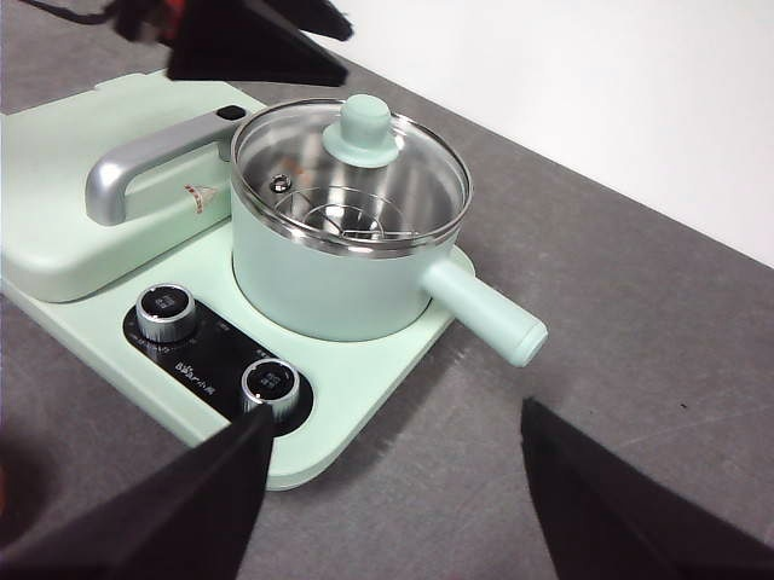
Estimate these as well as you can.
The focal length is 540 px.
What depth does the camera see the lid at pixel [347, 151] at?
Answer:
roughly 33.7 cm
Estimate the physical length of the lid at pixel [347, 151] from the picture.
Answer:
roughly 15.7 cm
